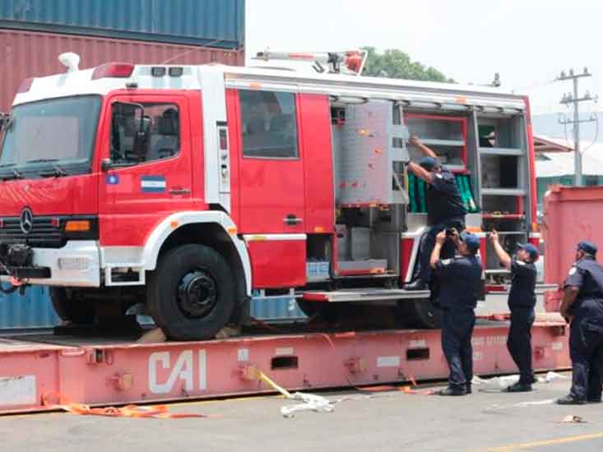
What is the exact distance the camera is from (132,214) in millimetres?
11238

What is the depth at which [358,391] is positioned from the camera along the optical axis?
12.7m

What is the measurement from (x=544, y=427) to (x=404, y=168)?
381cm

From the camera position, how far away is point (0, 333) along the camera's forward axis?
1600 centimetres

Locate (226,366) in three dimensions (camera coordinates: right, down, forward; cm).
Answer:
(-73, 137, 1169)

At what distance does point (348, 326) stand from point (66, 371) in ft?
14.7

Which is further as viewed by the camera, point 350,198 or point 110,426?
point 350,198

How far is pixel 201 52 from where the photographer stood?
717 inches

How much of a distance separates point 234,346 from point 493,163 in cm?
448

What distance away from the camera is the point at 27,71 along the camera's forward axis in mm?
16778

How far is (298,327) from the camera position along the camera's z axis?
46.4 feet

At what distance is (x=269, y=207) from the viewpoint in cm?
1217

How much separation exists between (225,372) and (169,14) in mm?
7821

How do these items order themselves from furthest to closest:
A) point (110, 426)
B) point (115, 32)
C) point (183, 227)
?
1. point (115, 32)
2. point (183, 227)
3. point (110, 426)

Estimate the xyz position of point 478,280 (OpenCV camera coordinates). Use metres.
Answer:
(1.84, 0.57, 12.42)

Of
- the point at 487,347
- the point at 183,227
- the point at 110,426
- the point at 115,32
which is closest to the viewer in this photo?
the point at 110,426

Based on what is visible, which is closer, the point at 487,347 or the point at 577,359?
the point at 577,359

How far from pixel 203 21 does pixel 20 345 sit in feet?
26.7

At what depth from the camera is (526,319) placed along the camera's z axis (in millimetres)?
12827

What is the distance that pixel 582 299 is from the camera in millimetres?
11840

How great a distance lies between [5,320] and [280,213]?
564cm

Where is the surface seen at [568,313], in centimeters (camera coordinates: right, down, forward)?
(266, 87, 1193)

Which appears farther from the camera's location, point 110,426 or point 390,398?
point 390,398
